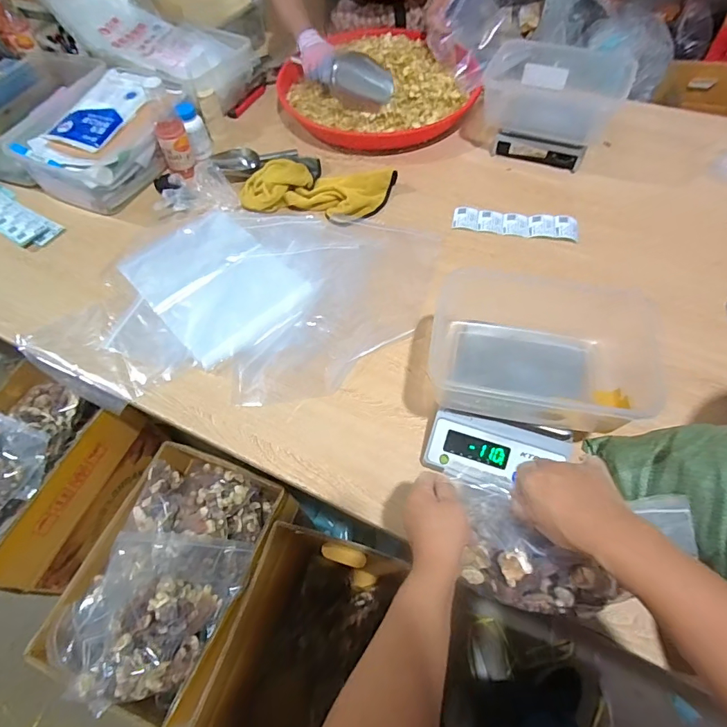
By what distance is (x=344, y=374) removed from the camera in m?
0.74

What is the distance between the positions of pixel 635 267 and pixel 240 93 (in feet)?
3.56

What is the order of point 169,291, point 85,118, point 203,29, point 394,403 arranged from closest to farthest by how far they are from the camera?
1. point 394,403
2. point 169,291
3. point 85,118
4. point 203,29

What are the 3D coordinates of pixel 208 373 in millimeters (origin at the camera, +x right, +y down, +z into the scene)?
(-266, 17, 749)

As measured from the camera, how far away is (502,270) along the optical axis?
83.0 centimetres

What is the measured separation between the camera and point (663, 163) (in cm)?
106.1

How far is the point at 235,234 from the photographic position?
0.93 meters

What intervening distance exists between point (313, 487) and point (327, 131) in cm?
85.3

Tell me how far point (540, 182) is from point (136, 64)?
1.03 metres

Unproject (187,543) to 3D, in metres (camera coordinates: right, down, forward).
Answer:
(-0.309, 0.316, 0.764)

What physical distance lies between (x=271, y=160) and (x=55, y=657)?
1.07 metres

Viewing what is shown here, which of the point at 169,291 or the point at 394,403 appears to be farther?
the point at 169,291

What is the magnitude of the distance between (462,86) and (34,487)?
1393 mm

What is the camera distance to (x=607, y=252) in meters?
0.84

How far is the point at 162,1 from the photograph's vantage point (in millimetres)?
1238

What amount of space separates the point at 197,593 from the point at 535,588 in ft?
1.93

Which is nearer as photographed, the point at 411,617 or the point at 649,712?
the point at 411,617

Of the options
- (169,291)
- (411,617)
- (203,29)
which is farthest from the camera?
(203,29)

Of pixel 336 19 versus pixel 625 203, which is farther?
pixel 336 19

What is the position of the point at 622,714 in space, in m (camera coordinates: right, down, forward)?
(0.649, 0.878, 1.091)

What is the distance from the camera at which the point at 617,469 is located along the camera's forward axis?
1.972 feet

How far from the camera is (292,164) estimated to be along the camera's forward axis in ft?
3.21

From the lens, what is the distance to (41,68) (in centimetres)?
118.9
